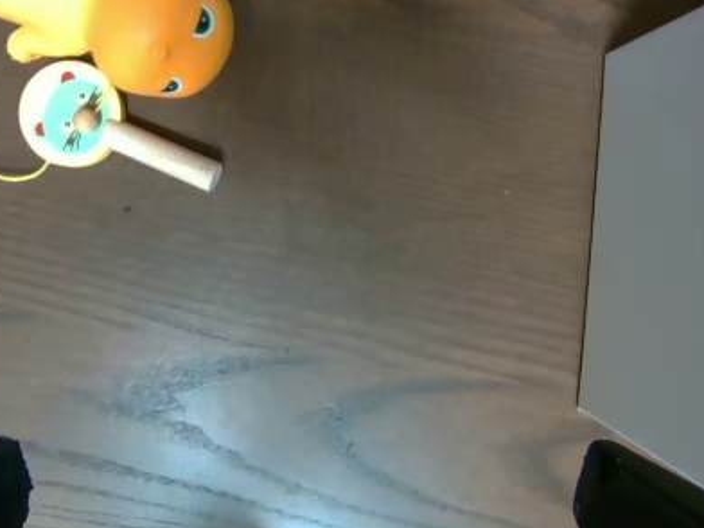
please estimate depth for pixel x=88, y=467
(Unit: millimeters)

Depth: 291 millimeters.

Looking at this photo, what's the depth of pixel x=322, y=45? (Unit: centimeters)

It's roughly 29.0 centimeters from the lens.

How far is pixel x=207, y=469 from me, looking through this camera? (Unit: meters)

That's 0.299 meters.

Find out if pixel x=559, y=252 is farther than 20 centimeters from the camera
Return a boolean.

True

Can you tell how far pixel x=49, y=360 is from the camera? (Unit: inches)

11.2 inches from the camera.

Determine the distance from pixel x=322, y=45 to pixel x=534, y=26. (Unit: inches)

They're about 4.2 inches apart.

